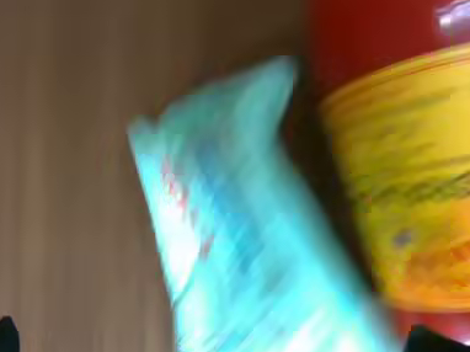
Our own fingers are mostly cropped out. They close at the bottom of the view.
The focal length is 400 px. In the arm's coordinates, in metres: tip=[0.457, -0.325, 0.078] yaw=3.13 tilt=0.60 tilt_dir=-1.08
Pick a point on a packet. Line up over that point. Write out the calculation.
Packet: pixel (281, 329)
Where the gripper would land: (255, 305)
Offset right in the picture ≈ 0.009 m
Offset up in the picture ≈ -0.008 m
Picture right, in the arm's axes = (cos(yaw), sin(yaw)) = (cos(3.13), sin(3.13)) = (-1.000, 0.012)
Picture up, in the arm's axes = (-sin(yaw), cos(yaw)) = (-0.012, -1.000)
Move = offset right · picture right + offset up · picture up = 0.009 · (-1.000, 0.012) + (-0.008) · (-0.012, -1.000) = (-0.009, 0.008) m
Goal = tip + move = (0.457, -0.325) + (-0.009, 0.008) = (0.448, -0.317) m
Distance to move = √((-0.009)² + 0.008²) = 0.012 m
Lined up to begin with (within 0.02 m)? 0.012 < 0.02, so yes
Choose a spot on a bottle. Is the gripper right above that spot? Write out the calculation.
Bottle: pixel (426, 68)
Where the gripper would land: (255, 305)
Offset right in the picture ≈ 0.054 m
Offset up in the picture ≈ 0.075 m
Picture right, in the arm's axes = (cos(yaw), sin(yaw)) = (cos(3.13), sin(3.13)) = (-1.000, 0.012)
Picture up, in the arm's axes = (-sin(yaw), cos(yaw)) = (-0.012, -1.000)
Move = offset right · picture right + offset up · picture up = 0.054 · (-1.000, 0.012) + 0.075 · (-0.012, -1.000) = (-0.055, -0.074) m
Goal = tip + move = (0.457, -0.325) + (-0.055, -0.074) = (0.402, -0.399) m
Distance to move = √((-0.055)² + (-0.074)²) = 0.092 m
Lined up (within 0.02 m)? 0.092 ≥ 0.02, so no
